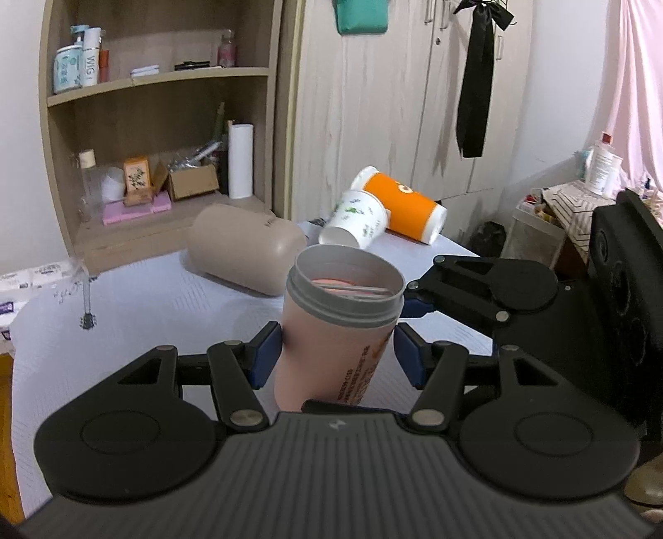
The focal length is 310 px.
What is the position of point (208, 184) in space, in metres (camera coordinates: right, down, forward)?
(-0.310, -0.174, 0.702)

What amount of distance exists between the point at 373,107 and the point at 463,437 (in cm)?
72.3

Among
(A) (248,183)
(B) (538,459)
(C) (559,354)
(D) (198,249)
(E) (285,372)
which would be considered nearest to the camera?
(B) (538,459)

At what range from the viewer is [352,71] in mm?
583

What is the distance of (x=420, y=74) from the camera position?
0.682m

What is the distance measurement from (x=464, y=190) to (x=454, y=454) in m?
1.168

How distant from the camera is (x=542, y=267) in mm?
155

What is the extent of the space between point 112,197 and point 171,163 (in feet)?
0.632

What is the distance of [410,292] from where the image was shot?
0.608ft

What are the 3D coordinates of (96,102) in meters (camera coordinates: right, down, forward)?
(-0.612, -0.391, 0.541)

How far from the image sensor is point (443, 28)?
63.4 cm

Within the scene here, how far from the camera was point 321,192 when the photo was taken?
70.3 centimetres

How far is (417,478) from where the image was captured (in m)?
0.040

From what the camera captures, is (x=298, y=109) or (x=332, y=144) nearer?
(x=298, y=109)

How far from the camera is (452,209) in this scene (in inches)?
42.68

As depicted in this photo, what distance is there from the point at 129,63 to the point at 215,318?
745mm

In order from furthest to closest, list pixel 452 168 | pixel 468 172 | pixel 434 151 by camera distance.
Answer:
1. pixel 468 172
2. pixel 452 168
3. pixel 434 151

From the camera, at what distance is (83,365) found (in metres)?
0.187

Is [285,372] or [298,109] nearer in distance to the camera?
[285,372]

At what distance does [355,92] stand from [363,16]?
0.179m

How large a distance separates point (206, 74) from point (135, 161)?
0.315 m

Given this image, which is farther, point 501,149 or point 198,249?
point 501,149

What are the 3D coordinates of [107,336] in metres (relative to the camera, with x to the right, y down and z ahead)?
(-0.210, 0.075, 0.222)
